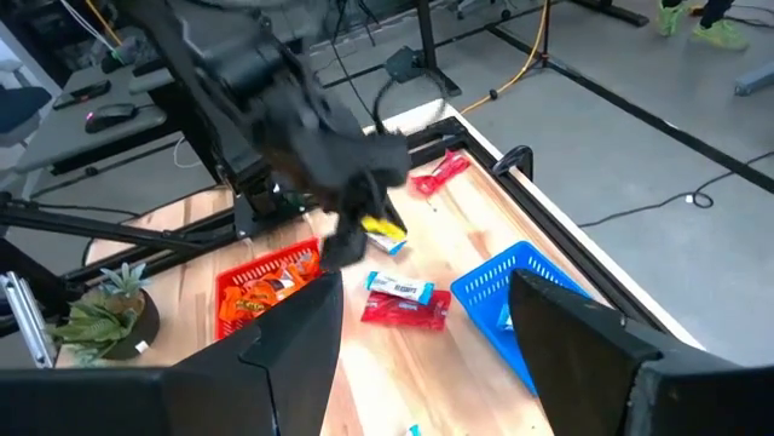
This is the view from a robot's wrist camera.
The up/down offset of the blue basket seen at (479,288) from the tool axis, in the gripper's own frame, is 20 cm down.
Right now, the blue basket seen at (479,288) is 39 cm from the gripper tips.
